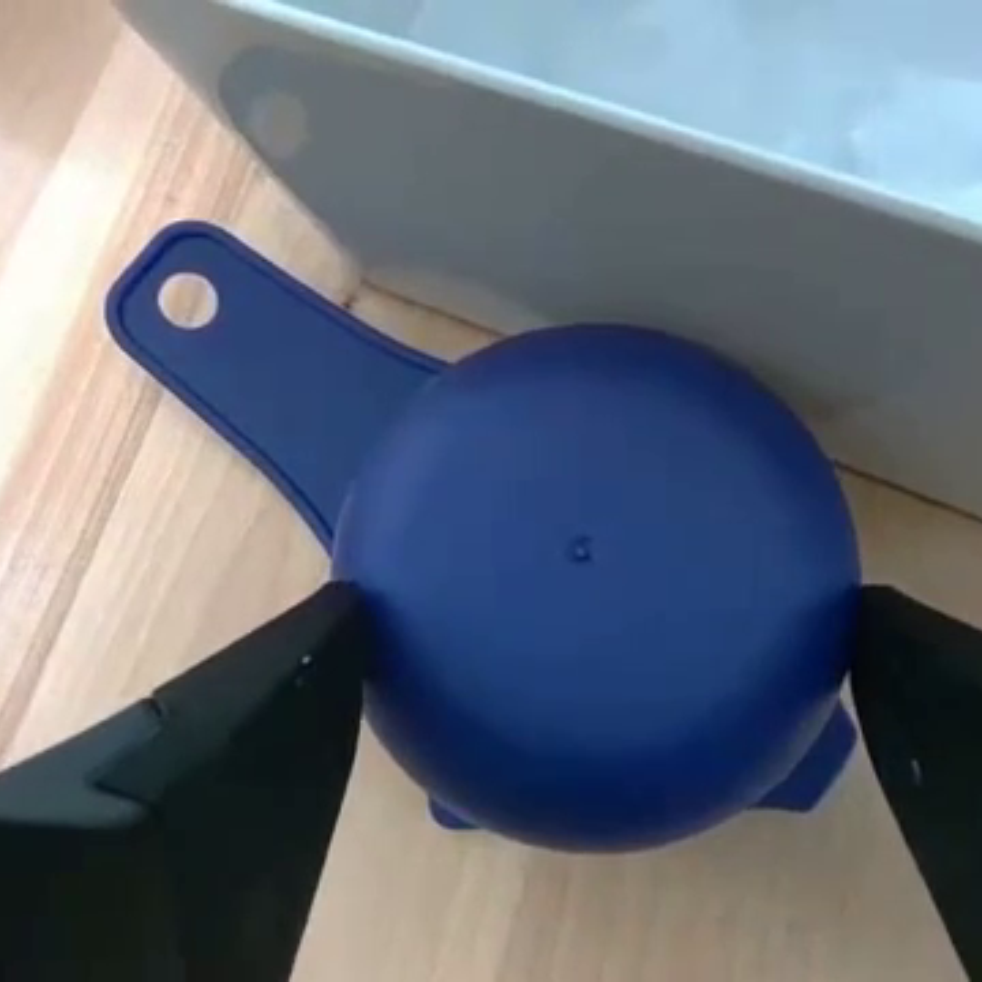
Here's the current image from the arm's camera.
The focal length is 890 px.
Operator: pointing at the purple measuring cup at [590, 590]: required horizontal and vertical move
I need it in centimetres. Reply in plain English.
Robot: Needs 0.5 cm left and 1.1 cm up to point at the purple measuring cup at [590, 590].
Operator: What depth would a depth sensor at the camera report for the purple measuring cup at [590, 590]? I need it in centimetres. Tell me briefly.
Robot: Estimated at 9.8 cm.
